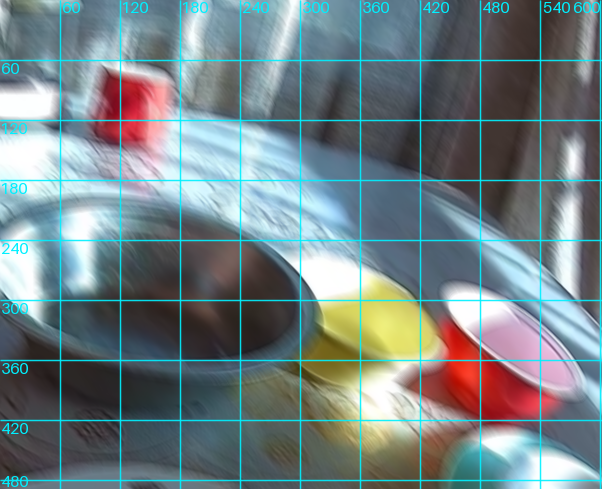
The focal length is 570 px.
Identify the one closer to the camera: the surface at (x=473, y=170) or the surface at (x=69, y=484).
surface at (x=69, y=484)

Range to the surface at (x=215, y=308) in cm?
33.4

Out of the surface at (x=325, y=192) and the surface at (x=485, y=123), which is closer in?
surface at (x=325, y=192)

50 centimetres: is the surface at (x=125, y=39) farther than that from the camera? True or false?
true

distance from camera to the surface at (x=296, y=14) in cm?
111.9

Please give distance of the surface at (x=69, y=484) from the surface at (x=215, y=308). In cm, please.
17.9

